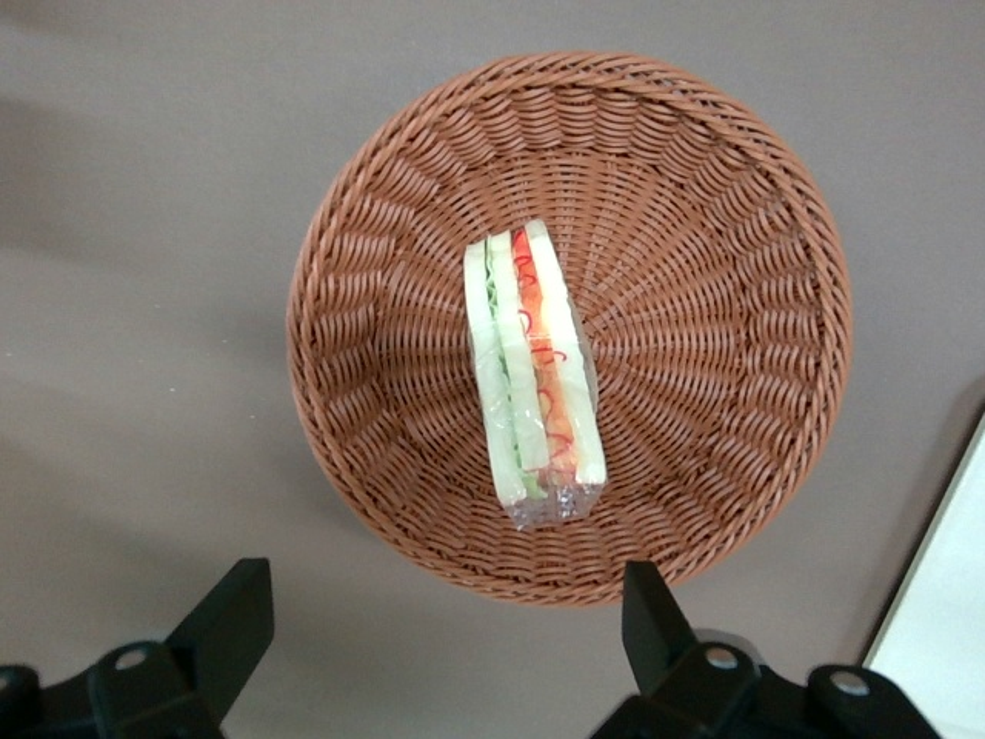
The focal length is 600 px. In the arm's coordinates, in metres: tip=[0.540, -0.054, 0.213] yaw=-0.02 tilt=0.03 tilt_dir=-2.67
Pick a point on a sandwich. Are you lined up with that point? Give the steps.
Sandwich: pixel (531, 370)
Where the gripper would land: (484, 406)
Error right in the picture ≈ 0.026 m
Error up in the picture ≈ 0.035 m
Picture right, in the arm's axes = (cos(yaw), sin(yaw)) = (cos(-0.02), sin(-0.02)) = (1.000, -0.020)
Picture up, in the arm's axes = (-sin(yaw), cos(yaw)) = (0.020, 1.000)
Move = error right × picture right + error up × picture up = 0.026 × (1.000, -0.020) + 0.035 × (0.020, 1.000) = (0.027, 0.034) m
New position = tip + move = (0.540, -0.054) + (0.027, 0.034) = (0.567, -0.020) m
Distance to move = √(0.027² + 0.034²) = 0.043 m
Lined up (within 0.02 m)? 0.043 ≥ 0.02, so no
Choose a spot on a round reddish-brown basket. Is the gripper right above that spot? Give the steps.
Round reddish-brown basket: pixel (385, 308)
Where the gripper would land: (484, 406)
Error right in the picture ≈ -0.057 m
Error up in the picture ≈ 0.058 m
Picture right, in the arm's axes = (cos(yaw), sin(yaw)) = (cos(-0.02), sin(-0.02)) = (1.000, -0.020)
Picture up, in the arm's axes = (-sin(yaw), cos(yaw)) = (0.020, 1.000)
Move = error right × picture right + error up × picture up = -0.057 × (1.000, -0.020) + 0.058 × (0.020, 1.000) = (-0.056, 0.059) m
New position = tip + move = (0.540, -0.054) + (-0.056, 0.059) = (0.484, 0.005) m
Distance to move = √((-0.056)² + 0.059²) = 0.081 m
Lined up (within 0.02 m)? 0.081 ≥ 0.02, so no
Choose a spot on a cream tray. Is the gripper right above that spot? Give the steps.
Cream tray: pixel (941, 615)
Where the gripper would land: (484, 406)
Error right in the picture ≈ 0.300 m
Error up in the picture ≈ -0.149 m
Picture right, in the arm's axes = (cos(yaw), sin(yaw)) = (cos(-0.02), sin(-0.02)) = (1.000, -0.020)
Picture up, in the arm's axes = (-sin(yaw), cos(yaw)) = (0.020, 1.000)
Move = error right × picture right + error up × picture up = 0.300 × (1.000, -0.020) + (-0.149) × (0.020, 1.000) = (0.297, -0.155) m
New position = tip + move = (0.540, -0.054) + (0.297, -0.155) = (0.837, -0.209) m
Distance to move = √(0.297² + (-0.155)²) = 0.335 m
Lined up (within 0.02 m)? 0.335 ≥ 0.02, so no
